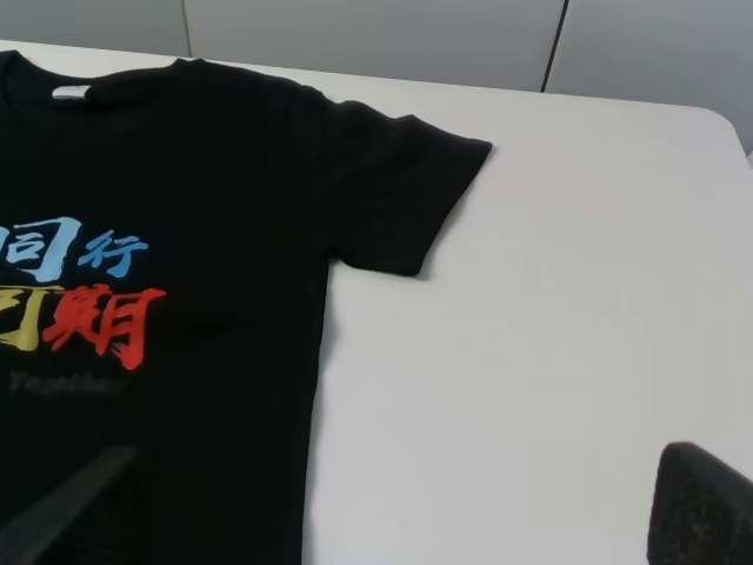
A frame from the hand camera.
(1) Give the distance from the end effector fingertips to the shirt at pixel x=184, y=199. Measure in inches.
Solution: 17.5 inches
